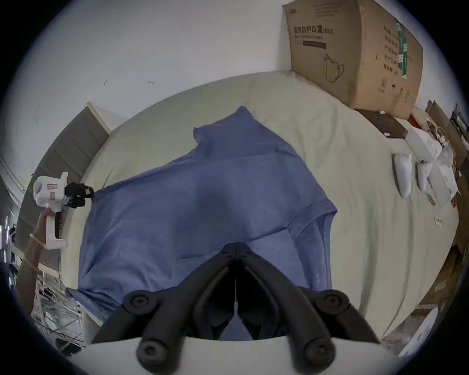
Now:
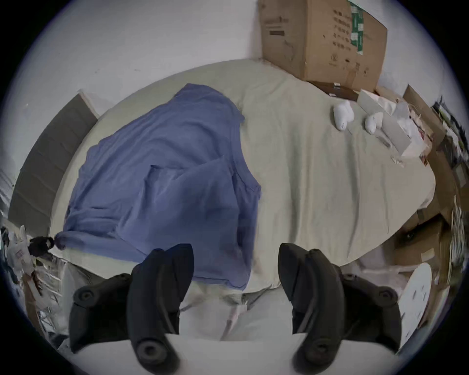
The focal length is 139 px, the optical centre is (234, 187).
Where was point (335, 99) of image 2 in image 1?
[391, 143]
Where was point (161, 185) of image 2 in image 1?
hidden
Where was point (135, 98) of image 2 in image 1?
[150, 116]
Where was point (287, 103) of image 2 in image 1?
[355, 158]
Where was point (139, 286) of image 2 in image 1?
on the gripper
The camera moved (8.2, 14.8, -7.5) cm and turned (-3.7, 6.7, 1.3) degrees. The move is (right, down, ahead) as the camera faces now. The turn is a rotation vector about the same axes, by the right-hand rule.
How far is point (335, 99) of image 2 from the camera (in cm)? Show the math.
Match in image 1: (391, 143)
Lens distortion: too large to triangulate
Depth ≈ 32.9 cm
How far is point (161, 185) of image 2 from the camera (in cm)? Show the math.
Match in image 1: hidden, so can't triangulate
Depth ≈ 23.2 cm
